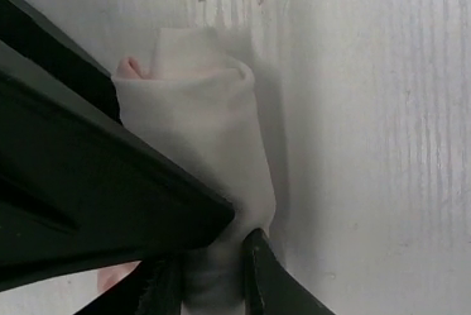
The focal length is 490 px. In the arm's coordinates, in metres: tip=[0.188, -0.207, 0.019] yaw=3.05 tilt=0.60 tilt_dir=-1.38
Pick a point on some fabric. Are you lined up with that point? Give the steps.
Fabric: at (190, 105)
Where the gripper would land if lowered straight down: (219, 234)
Offset right in the picture ≈ -0.003 m
Offset up in the picture ≈ 0.042 m
Picture right, in the arm's axes = (cos(yaw), sin(yaw)) = (cos(3.05), sin(3.05)) = (-0.996, 0.091)
Picture up, in the arm's axes = (-sin(yaw), cos(yaw)) = (-0.091, -0.996)
Move = offset right × picture right + offset up × picture up = -0.003 × (-0.996, 0.091) + 0.042 × (-0.091, -0.996) = (-0.001, -0.042) m
Goal = tip + move = (0.188, -0.207) + (-0.001, -0.042) = (0.187, -0.249) m
Length of the move = √((-0.001)² + (-0.042)²) = 0.042 m
Lined up (within 0.02 m)? 0.042 ≥ 0.02, so no
